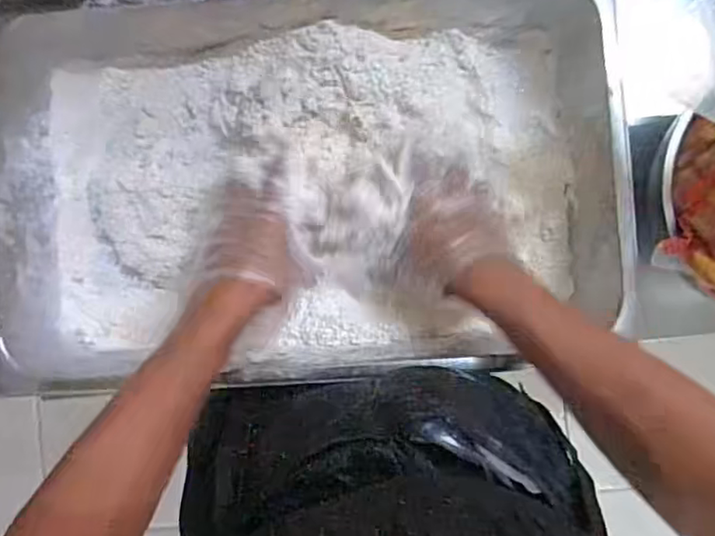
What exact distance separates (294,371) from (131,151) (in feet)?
0.89

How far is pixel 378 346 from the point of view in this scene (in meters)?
0.52

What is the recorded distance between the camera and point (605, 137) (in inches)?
19.52

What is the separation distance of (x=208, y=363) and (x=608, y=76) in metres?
0.38

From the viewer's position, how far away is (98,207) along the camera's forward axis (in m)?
0.57

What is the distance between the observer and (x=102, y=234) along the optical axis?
0.57 metres

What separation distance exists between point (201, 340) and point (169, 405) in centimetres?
4.7

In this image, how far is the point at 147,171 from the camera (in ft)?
1.86

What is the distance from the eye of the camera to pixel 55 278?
0.55 m

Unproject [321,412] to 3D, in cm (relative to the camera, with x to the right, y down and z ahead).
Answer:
(-2.5, 9.5, 40.4)

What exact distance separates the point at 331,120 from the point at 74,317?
0.31 m

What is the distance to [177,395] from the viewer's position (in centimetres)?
39.7

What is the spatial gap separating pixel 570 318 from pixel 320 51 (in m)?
0.31

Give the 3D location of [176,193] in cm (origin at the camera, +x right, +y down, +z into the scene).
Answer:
(-17.3, -7.1, 56.0)

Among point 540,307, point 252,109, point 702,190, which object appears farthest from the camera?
point 252,109

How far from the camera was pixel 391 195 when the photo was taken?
0.52 meters

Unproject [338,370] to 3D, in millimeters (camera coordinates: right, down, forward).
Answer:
(-16, 81, 487)

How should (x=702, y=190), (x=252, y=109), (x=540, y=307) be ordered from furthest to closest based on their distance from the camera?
1. (x=252, y=109)
2. (x=702, y=190)
3. (x=540, y=307)

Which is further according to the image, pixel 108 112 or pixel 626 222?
pixel 108 112

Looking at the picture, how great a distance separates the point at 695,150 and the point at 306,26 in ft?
1.11

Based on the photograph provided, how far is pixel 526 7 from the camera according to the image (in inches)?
21.21

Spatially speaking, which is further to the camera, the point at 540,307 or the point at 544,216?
the point at 544,216
